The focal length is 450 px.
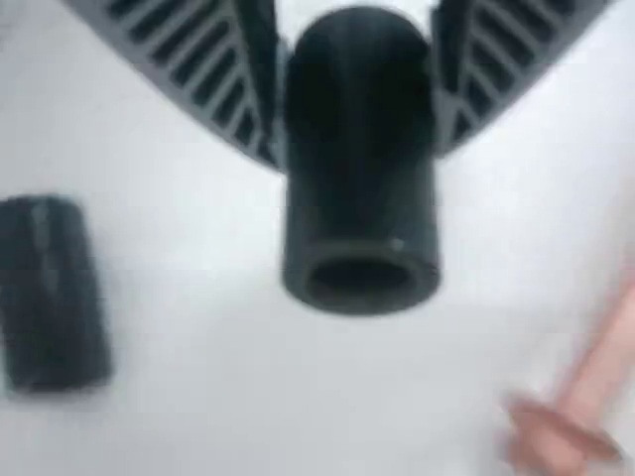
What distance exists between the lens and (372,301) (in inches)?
4.62

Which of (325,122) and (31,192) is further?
(31,192)

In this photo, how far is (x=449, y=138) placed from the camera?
0.117 m

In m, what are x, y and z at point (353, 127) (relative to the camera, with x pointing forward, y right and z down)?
(0.105, 0.010, -0.024)

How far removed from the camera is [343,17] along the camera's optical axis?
119 millimetres

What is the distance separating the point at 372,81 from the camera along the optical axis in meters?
0.109

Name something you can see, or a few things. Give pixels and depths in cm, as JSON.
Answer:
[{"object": "black sleeve", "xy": [359, 198], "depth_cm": 9.8}]

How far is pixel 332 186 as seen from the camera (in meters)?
0.100

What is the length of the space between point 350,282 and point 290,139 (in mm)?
40

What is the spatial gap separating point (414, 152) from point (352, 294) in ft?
0.128

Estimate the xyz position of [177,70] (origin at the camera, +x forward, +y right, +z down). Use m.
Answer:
(0.093, -0.028, -0.033)

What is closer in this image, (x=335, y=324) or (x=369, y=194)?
(x=369, y=194)

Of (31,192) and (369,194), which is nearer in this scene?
(369,194)

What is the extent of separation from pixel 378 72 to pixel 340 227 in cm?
4.2

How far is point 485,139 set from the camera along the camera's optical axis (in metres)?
0.171

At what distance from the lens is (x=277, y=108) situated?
0.390 ft

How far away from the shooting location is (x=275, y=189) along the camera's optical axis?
18.6 centimetres
